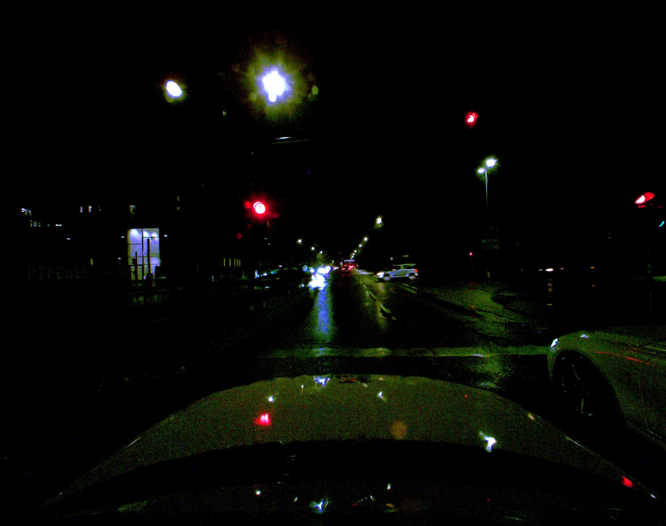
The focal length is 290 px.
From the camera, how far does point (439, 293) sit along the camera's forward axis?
1461cm

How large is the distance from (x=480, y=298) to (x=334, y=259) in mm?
30710

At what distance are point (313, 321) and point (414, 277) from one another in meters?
20.7

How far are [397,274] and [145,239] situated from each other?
25.1m

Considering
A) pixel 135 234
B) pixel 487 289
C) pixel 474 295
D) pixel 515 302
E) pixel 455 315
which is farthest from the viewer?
pixel 135 234

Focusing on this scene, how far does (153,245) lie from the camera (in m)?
29.6

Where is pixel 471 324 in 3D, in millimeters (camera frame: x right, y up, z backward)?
(3612, -1567, -7189)

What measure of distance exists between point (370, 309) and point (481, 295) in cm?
679

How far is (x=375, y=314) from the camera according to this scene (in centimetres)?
923

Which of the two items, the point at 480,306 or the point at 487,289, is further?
the point at 487,289

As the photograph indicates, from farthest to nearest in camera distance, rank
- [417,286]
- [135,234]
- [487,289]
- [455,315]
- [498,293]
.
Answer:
[135,234] > [417,286] > [487,289] > [498,293] > [455,315]

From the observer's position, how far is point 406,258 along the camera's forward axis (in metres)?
45.6

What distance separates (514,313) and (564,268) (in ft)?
79.5

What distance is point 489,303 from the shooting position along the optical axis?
35.4 ft

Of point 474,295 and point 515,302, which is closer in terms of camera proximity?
point 515,302

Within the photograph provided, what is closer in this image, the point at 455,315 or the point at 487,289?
the point at 455,315

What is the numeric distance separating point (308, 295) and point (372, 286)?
7.55 metres

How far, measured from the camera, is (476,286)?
18366 millimetres

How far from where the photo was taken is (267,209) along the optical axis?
8880mm

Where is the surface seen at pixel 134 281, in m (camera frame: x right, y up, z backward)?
(-22.57, -2.15, -33.75)

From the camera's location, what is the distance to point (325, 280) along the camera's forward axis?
42.4 meters

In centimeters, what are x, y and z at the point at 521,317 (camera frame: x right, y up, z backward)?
(544, -155, -792)

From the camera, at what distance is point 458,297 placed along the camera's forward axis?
43.0 feet
